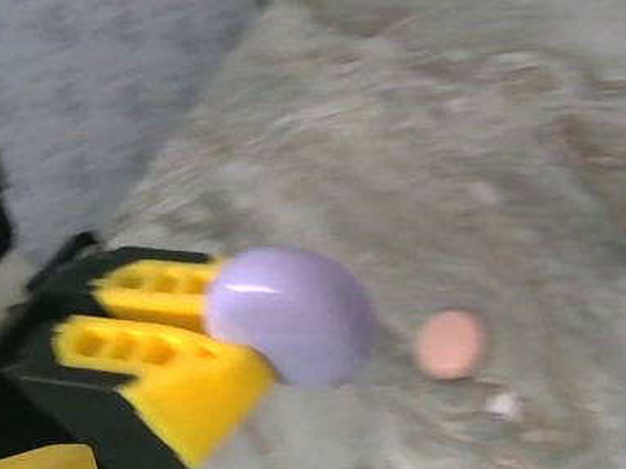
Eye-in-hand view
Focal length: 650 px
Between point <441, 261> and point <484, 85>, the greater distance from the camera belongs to point <484, 85>.
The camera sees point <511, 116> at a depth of fifty-five centimetres.
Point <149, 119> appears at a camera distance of eighty-seven centimetres.
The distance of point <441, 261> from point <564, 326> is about eleven centimetres.
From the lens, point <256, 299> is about seventeen centimetres away.
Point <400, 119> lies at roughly sixty-two centimetres from the camera.
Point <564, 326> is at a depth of forty-three centimetres.
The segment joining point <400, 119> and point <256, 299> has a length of forty-eight centimetres.
